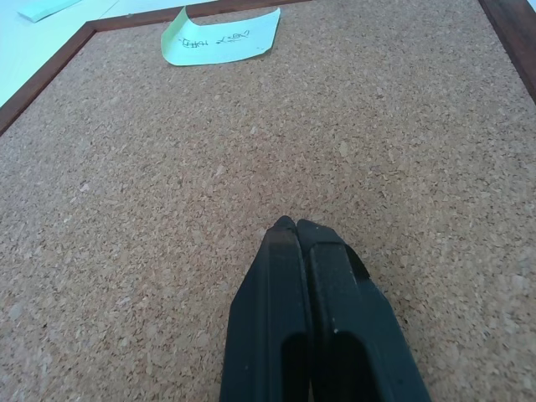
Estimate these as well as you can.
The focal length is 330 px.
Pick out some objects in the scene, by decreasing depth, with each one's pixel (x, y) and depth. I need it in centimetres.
1. green sticky note: [184, 42], 20.5 cm
2. cork board: [140, 191], 13.2 cm

